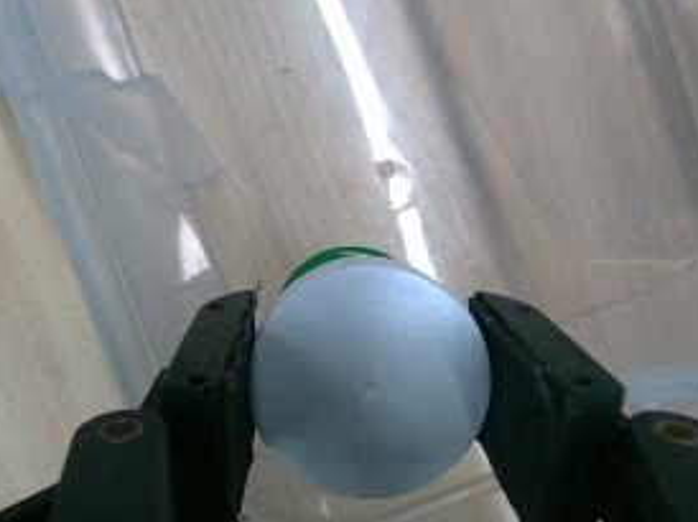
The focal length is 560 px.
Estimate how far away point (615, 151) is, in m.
0.196
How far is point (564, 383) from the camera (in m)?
0.071
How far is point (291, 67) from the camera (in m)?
0.192
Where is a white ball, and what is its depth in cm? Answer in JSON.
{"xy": [370, 357], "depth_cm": 8.6}
